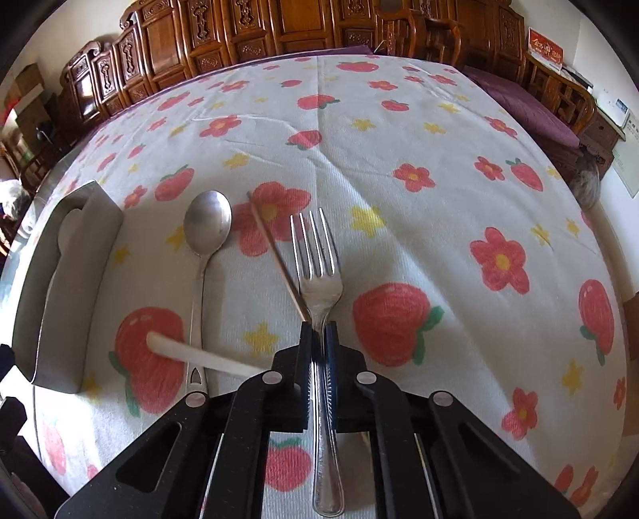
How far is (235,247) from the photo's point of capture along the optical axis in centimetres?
16.6

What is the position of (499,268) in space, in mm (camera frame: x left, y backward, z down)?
(-129, -140, -1)

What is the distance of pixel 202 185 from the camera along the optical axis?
20.2 cm

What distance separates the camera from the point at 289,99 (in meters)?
0.27

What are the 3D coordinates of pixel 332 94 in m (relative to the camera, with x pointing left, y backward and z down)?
(-0.019, -0.269, -0.235)

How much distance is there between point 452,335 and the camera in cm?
12.5

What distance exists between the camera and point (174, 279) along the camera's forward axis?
15.9 cm

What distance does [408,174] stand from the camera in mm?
185

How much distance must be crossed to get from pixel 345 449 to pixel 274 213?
0.16m

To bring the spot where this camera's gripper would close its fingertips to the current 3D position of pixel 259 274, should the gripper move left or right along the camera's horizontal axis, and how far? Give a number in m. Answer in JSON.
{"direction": "left", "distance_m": 0.038}

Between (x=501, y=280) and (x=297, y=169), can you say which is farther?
(x=297, y=169)

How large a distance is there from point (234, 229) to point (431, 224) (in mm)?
143

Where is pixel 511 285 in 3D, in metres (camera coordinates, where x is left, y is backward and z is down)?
(-0.136, -0.134, 0.011)

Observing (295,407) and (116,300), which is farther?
(116,300)

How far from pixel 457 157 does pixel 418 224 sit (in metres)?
0.11

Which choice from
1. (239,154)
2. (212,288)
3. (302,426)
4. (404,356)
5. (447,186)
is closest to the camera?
(302,426)

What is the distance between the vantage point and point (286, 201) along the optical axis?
0.18 m

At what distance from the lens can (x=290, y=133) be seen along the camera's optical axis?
0.744 ft

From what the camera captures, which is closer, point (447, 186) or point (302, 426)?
point (302, 426)

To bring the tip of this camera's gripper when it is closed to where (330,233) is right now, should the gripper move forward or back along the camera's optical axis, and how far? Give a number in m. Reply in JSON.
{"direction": "forward", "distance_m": 0.034}

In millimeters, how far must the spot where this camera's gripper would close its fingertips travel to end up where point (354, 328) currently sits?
20

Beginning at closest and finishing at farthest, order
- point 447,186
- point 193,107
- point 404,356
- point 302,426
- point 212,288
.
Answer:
point 302,426, point 404,356, point 212,288, point 447,186, point 193,107

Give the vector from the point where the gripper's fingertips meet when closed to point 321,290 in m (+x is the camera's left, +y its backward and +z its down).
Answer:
(-0.001, -0.013, -0.024)

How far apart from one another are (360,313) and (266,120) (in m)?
0.24

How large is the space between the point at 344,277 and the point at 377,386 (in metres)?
0.08

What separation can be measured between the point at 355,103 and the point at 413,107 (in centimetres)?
7.4

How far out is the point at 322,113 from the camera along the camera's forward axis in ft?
0.80
